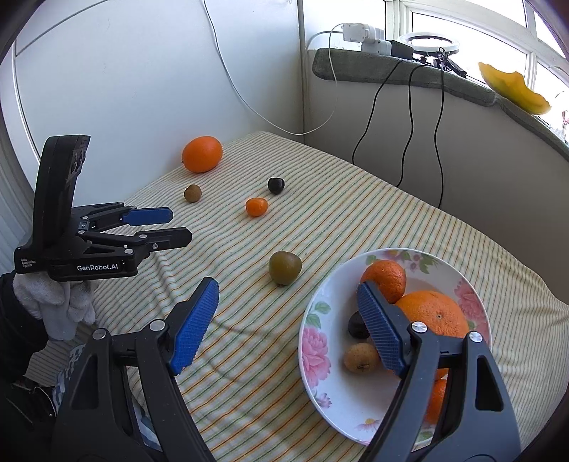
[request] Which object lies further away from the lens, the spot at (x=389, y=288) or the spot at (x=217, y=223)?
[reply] spot at (x=217, y=223)
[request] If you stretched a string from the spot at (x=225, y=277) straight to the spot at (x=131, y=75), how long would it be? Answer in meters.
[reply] 0.36
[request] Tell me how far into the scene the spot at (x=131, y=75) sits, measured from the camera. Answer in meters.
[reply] 0.23
